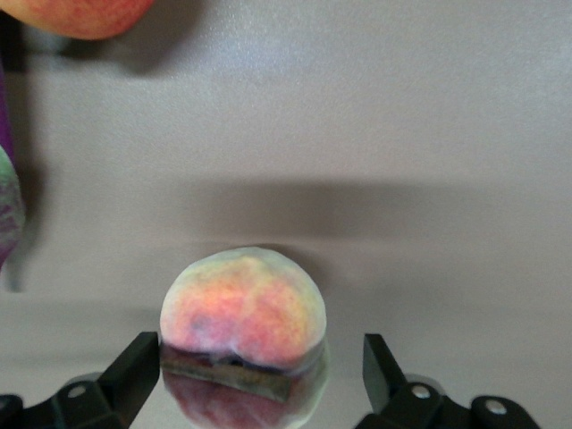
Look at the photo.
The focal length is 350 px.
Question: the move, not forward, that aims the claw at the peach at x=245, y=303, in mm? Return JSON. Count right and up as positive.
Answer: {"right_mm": -7, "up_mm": 28}

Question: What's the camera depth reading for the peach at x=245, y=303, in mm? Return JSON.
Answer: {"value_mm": 138}

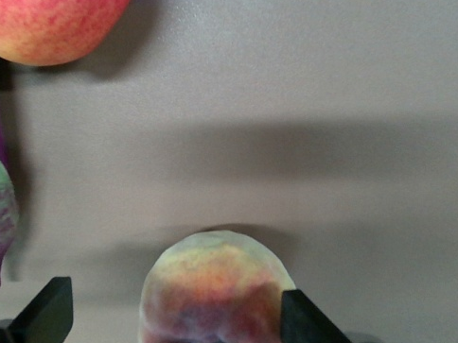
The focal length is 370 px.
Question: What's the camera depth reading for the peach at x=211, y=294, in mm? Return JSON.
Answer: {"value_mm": 152}

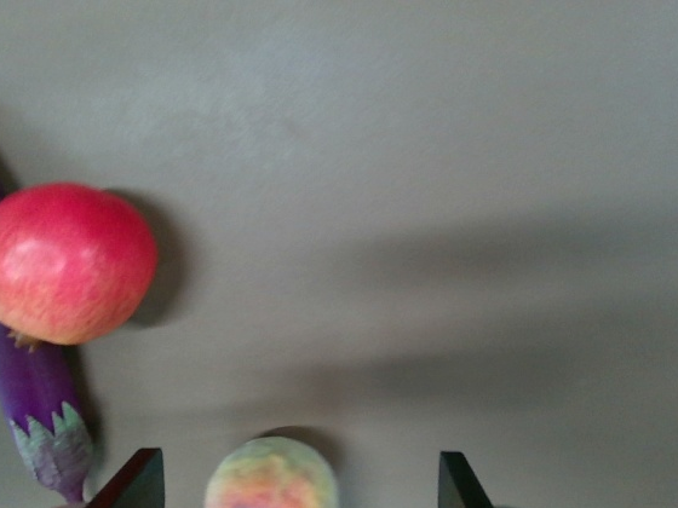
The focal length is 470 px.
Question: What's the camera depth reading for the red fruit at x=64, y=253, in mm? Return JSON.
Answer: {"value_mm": 199}

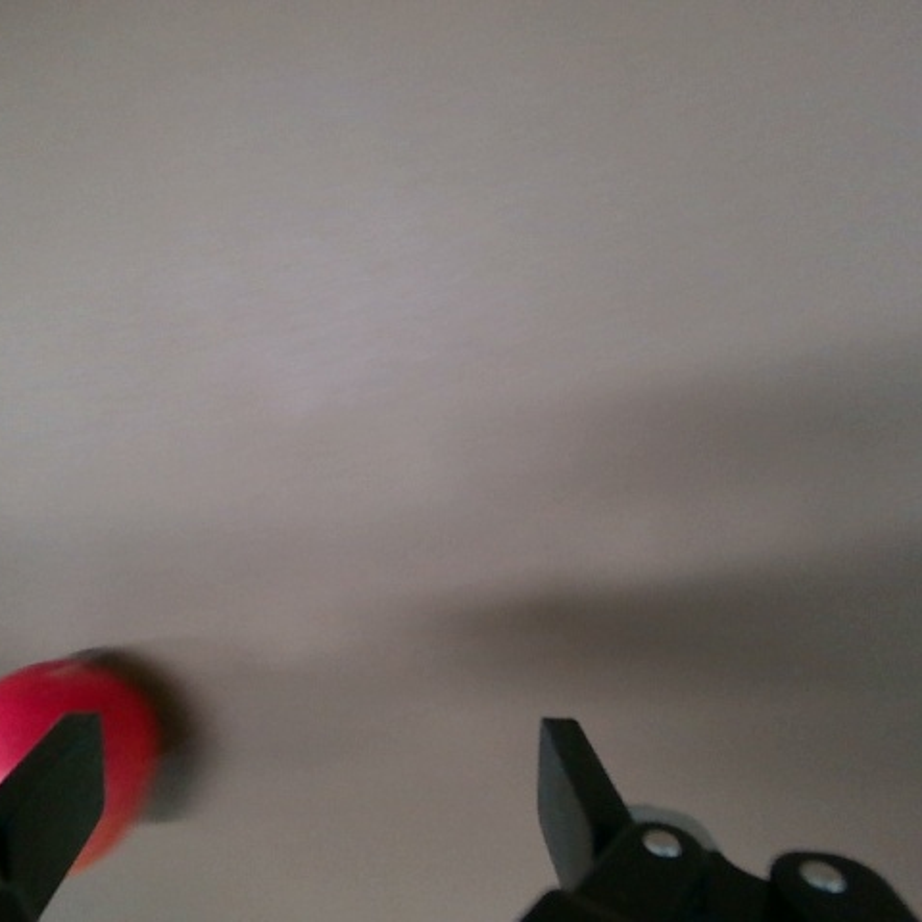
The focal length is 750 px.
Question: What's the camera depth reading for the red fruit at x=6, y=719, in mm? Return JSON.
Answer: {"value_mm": 262}

